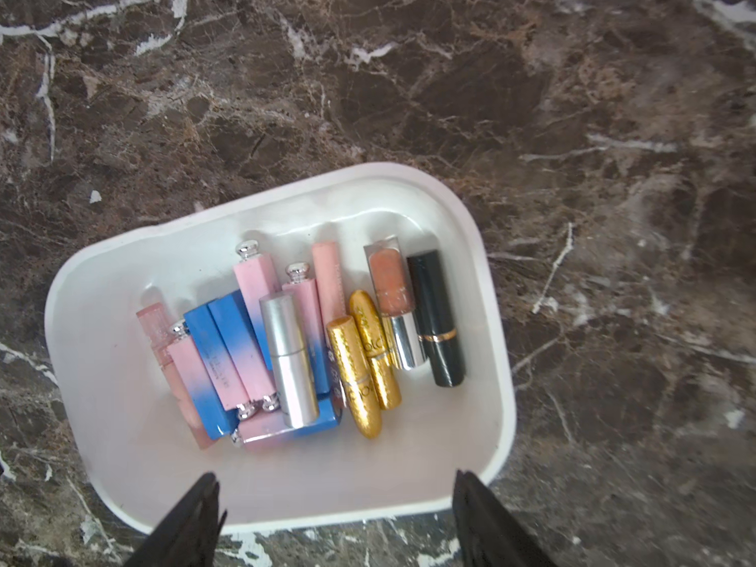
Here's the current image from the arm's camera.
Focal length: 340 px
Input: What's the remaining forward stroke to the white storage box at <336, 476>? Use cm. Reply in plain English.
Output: 6.0 cm along the approach axis.
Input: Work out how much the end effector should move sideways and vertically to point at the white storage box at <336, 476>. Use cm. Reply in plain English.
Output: Go 0.0 cm left and 9.9 cm down.
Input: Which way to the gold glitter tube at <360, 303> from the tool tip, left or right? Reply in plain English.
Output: For the gold glitter tube at <360, 303>, it's right.
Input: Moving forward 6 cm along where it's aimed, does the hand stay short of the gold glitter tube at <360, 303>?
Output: yes
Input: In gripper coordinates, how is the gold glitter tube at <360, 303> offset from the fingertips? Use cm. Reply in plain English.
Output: Shift 1.5 cm right, 3.1 cm down and 12.2 cm forward.
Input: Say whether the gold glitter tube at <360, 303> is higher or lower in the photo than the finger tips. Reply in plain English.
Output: The gold glitter tube at <360, 303> is higher in the photo.
